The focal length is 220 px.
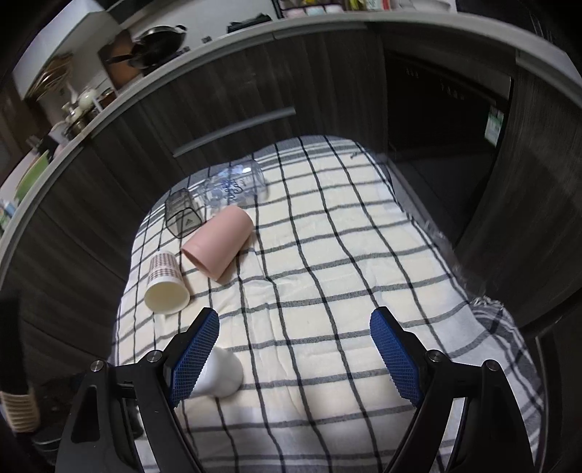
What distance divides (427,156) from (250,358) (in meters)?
0.80

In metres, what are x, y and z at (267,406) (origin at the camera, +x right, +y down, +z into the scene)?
(-0.032, 0.185, 0.218)

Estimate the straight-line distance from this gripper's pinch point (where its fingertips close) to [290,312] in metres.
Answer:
0.16

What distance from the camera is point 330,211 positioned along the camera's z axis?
14.30 inches

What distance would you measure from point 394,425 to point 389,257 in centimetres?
21.9

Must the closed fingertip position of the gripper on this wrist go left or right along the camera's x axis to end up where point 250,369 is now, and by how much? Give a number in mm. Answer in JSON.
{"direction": "left", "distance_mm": 56}

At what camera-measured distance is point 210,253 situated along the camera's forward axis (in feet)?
0.97

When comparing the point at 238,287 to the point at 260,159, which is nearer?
the point at 238,287

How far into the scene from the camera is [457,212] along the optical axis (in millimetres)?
564

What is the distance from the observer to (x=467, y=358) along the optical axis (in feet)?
0.55

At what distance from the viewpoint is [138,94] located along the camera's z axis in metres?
0.58

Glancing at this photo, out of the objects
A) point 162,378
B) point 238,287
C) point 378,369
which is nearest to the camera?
point 162,378

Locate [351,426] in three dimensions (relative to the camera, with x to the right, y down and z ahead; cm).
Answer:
(6.3, 19.3, 18.5)

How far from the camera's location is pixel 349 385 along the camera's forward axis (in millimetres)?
215

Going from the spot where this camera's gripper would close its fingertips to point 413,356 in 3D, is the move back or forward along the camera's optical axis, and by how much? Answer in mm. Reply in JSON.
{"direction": "back", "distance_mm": 59}

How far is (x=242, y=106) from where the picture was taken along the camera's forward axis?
29.99 inches

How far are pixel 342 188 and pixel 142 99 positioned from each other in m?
0.91

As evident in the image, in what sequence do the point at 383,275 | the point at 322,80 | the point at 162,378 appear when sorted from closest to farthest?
the point at 162,378 < the point at 383,275 < the point at 322,80

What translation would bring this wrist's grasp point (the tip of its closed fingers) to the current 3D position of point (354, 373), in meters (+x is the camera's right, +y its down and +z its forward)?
(0.067, 0.104, 0.092)

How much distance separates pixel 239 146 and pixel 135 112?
0.53 m

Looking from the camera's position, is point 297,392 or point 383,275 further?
point 383,275

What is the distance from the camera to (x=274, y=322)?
0.919 ft

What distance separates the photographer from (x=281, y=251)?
0.34 meters

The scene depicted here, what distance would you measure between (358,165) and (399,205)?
0.13 metres

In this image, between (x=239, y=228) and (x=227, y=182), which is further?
(x=227, y=182)

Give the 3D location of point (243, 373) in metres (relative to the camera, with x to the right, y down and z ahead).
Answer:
(-0.064, 0.154, 0.248)

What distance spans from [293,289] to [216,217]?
159mm
